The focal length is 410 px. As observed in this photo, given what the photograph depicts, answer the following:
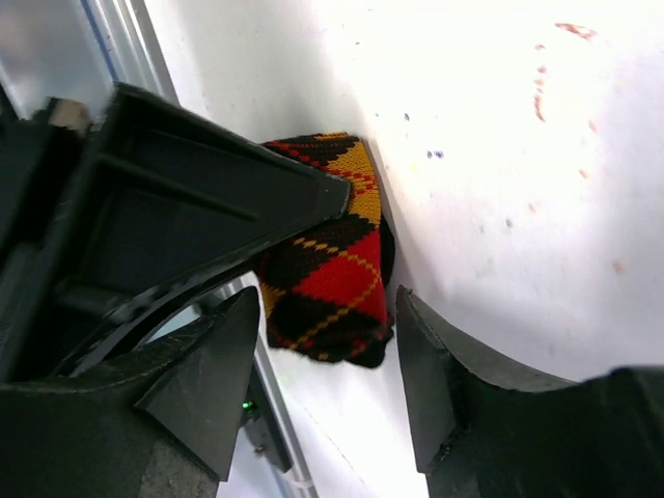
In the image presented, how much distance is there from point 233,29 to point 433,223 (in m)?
0.127

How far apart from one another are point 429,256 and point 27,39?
0.502 metres

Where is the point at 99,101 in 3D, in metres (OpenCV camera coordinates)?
(-0.208, -0.126, 0.348)

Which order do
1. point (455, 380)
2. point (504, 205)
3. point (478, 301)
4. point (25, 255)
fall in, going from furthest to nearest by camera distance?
point (478, 301) → point (504, 205) → point (25, 255) → point (455, 380)

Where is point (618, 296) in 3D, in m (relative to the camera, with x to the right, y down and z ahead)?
(0.078, 0.014, 0.113)

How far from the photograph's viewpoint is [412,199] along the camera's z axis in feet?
0.498

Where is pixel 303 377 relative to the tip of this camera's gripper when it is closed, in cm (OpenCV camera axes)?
(-2.2, 7.6, 14.7)

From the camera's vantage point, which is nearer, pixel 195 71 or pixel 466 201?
pixel 466 201

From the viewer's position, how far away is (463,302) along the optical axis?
0.156 meters

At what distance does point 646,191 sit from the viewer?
0.322ft

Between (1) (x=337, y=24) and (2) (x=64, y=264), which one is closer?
(2) (x=64, y=264)

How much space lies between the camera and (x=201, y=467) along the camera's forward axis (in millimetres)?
91

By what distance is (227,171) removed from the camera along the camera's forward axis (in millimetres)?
135

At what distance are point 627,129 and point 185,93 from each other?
225 millimetres

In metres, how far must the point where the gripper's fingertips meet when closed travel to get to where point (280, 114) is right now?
0.089

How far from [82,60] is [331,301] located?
332 mm

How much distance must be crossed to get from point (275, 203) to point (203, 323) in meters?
0.048

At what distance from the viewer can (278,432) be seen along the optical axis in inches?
15.31

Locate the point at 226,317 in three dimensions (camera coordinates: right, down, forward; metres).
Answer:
(-0.031, 0.020, 0.112)

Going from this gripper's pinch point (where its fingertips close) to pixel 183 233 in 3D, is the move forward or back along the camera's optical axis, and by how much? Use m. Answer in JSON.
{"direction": "back", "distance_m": 0.023}

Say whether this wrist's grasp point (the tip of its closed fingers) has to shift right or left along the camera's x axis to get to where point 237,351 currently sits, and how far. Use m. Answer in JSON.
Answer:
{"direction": "left", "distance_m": 0.025}

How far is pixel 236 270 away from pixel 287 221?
0.159ft

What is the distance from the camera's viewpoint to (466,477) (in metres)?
0.071

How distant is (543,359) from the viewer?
14.0 cm

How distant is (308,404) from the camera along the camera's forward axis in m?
0.310

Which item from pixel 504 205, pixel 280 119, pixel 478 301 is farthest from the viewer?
pixel 280 119

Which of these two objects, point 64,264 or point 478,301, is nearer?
point 64,264
